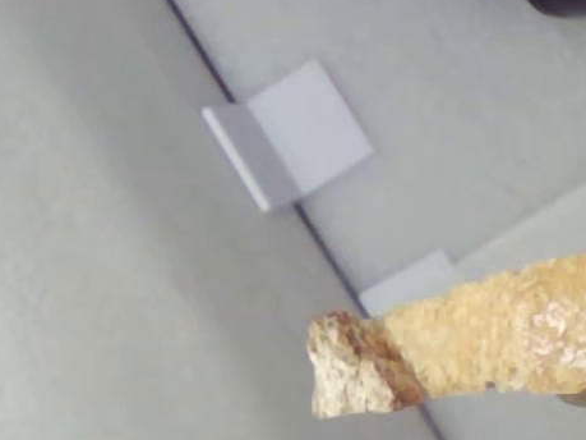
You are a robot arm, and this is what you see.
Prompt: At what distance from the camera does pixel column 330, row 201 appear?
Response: 642 millimeters

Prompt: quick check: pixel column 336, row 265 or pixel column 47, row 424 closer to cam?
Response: pixel column 47, row 424

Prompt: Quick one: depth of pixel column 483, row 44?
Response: 675 millimeters

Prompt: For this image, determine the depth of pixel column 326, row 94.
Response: 651 millimeters

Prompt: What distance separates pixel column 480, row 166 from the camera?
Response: 661 millimeters

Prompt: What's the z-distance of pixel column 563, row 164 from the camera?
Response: 669 millimeters

